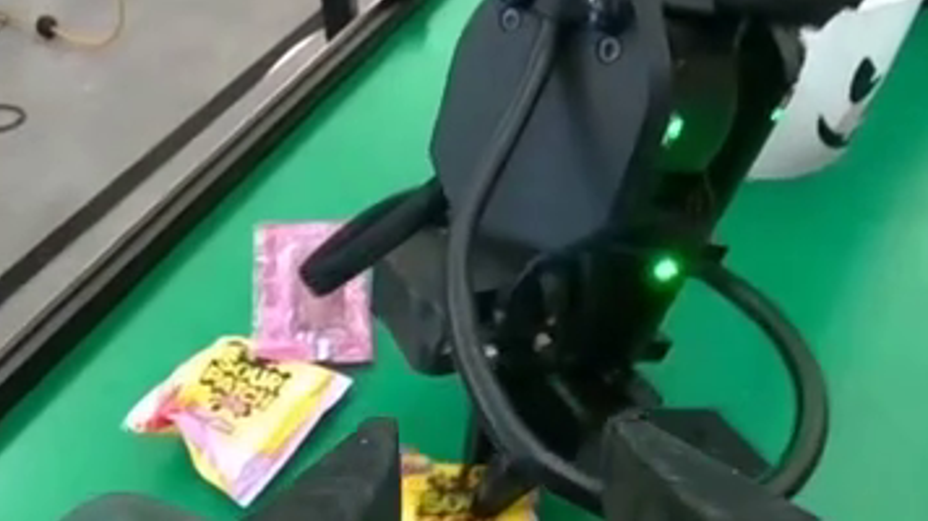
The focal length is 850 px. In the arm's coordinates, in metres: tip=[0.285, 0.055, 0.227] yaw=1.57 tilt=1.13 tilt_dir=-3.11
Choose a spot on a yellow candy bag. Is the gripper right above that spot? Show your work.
Yellow candy bag: at (243, 402)
Going straight down, the gripper lands: below the picture
Offset right in the picture ≈ -0.113 m
Offset up in the picture ≈ 0.185 m
Picture right, in the arm's axes = (cos(yaw), sin(yaw)) = (cos(1.57), sin(1.57)) = (0.001, 1.000)
Picture up, in the arm's axes = (-sin(yaw), cos(yaw)) = (-1.000, 0.001)
Move = offset right * picture right + offset up * picture up = -0.113 * (0.001, 1.000) + 0.185 * (-1.000, 0.001) = (-0.185, -0.113) m
New position = tip + move = (0.285, 0.055) + (-0.185, -0.113) = (0.100, -0.058) m
Distance to move = sqrt((-0.185)^2 + (-0.113)^2) = 0.217 m
Lined up (within 0.02 m)? 0.217 >= 0.02, so no
